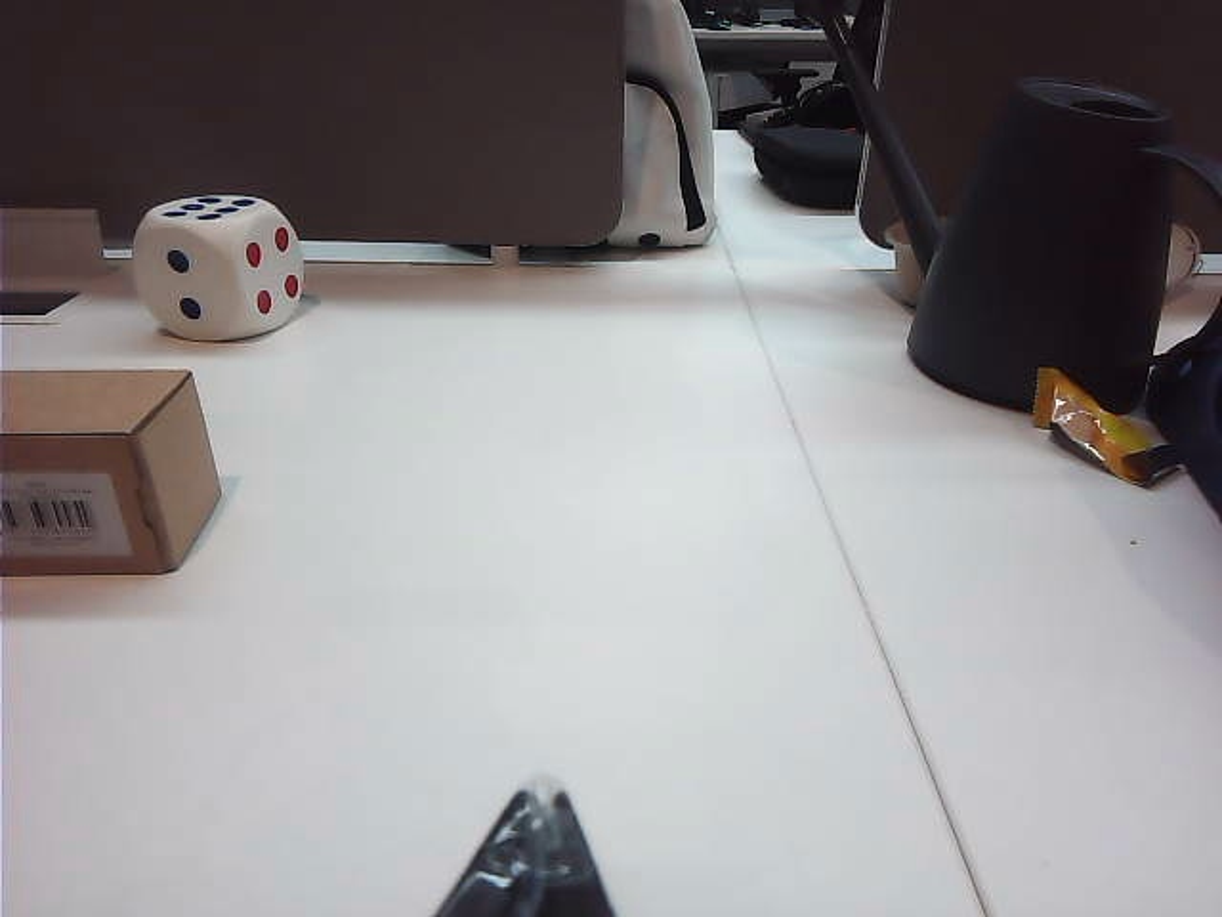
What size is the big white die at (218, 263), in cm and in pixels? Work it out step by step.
Real span ≈ 10.1 cm
Endpoints: (218, 195), (218, 339)
Span in the image = 339 - 195 = 144 px
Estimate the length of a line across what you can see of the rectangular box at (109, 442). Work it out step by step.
Real span ≈ 8.8 cm
Endpoints: (109, 371), (109, 572)
Span in the image = 572 - 371 = 201 px
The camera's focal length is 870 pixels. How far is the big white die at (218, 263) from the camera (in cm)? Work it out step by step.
Distance from the camera = focal length · real span / span in the image = 870 · 10.1 / 144 = 61.0 cm
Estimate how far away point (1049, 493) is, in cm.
43.8
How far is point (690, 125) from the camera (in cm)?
75.6
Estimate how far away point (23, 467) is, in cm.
34.4
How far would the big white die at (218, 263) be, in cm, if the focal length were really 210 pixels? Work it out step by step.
Distance from the camera = focal length · real span / span in the image = 210 · 10.1 / 144 = 14.7 cm
